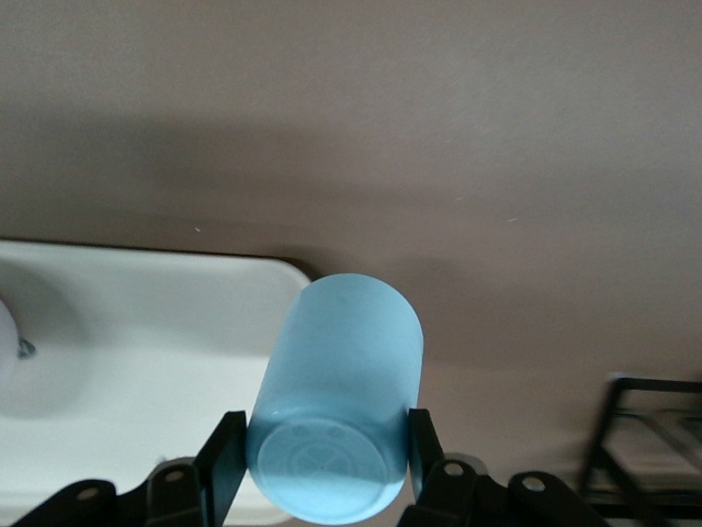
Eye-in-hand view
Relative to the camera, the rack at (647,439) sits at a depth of 13 inches.
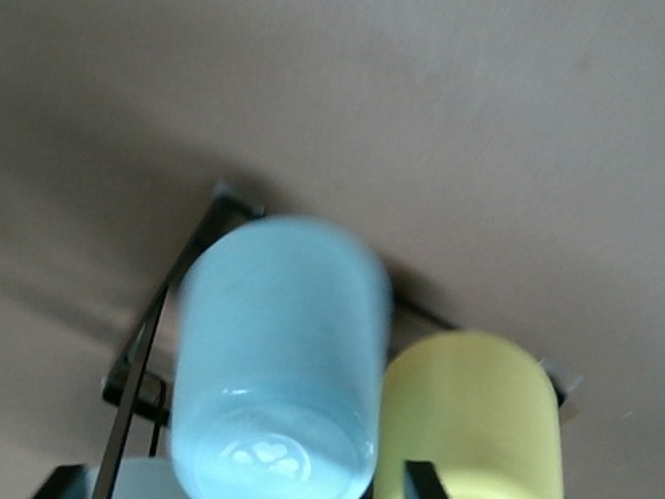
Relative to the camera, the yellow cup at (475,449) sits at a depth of 9 inches.
